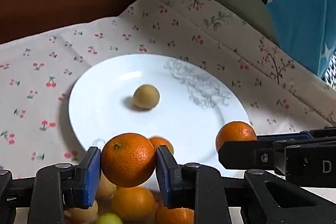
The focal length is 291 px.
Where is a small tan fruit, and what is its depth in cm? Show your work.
Position in the image: (147, 97)
Edge pixels: (133, 97), (159, 97)
Size in pixels = 159 − 133 = 26 px
Real size ≈ 3.0 cm
Distance = focal length × real size / size in pixels = 291 × 3.0 / 26 = 33.6 cm
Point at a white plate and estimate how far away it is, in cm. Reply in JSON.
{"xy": [180, 121], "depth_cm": 32.3}
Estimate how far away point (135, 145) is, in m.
0.144
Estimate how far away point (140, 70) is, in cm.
37.5
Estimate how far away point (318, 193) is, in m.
0.260
